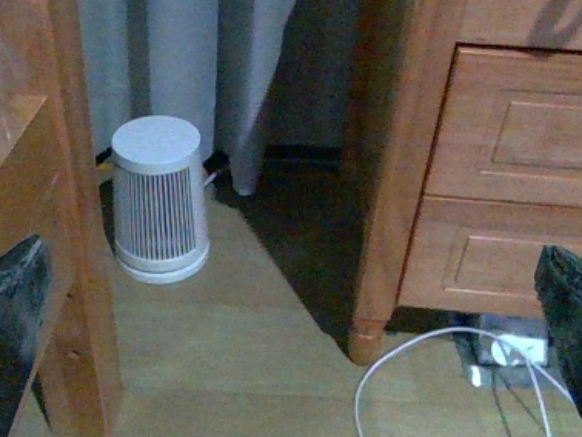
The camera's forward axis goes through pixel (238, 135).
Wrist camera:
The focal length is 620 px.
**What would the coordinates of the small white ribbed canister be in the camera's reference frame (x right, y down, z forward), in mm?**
(-98, 78, 767)

